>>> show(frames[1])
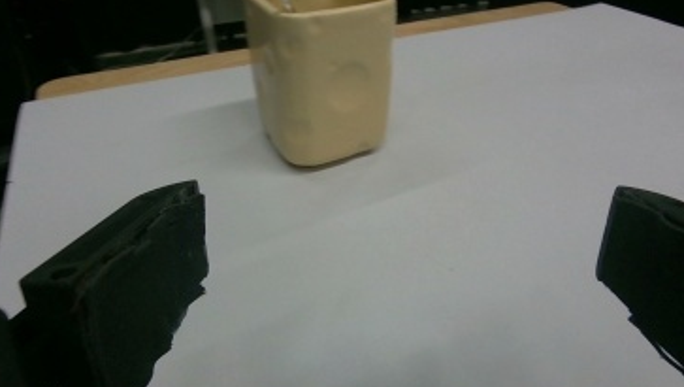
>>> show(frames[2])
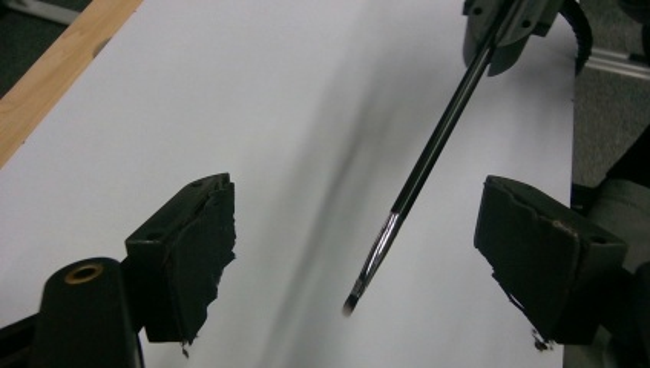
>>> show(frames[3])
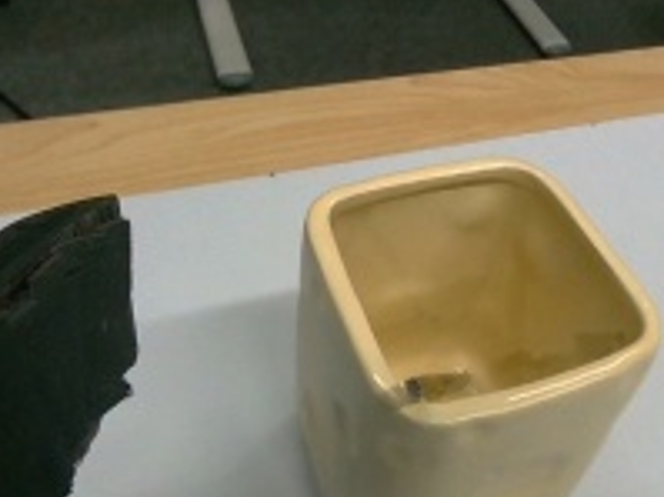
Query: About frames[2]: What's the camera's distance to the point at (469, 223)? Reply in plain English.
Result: Approximately 10.5 in.
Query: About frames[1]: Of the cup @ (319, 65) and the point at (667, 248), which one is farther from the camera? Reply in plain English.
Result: The cup @ (319, 65) is further away.
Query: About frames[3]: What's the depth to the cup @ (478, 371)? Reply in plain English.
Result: It's 11.5 in away.
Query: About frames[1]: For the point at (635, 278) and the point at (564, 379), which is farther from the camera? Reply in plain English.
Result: I think the point at (564, 379).
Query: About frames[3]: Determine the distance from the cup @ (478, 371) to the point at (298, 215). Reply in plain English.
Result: approx 4.8 in
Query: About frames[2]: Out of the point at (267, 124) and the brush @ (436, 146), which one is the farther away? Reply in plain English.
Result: The point at (267, 124), I'd say.
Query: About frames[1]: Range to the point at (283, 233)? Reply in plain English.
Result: It's about 9.9 in away.
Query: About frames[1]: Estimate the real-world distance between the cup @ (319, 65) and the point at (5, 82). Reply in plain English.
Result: About 53.3 in.
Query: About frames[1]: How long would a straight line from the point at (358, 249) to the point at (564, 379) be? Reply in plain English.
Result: The distance is about 4.7 in.
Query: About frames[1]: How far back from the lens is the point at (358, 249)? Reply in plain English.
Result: The point at (358, 249) sits about 9.5 in away.
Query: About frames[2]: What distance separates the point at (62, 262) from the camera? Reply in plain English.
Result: 10.7 in or so.
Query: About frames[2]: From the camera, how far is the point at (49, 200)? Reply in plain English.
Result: The camera is 11.7 in from the point at (49, 200).
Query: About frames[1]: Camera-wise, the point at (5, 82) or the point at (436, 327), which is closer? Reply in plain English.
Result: The point at (436, 327).
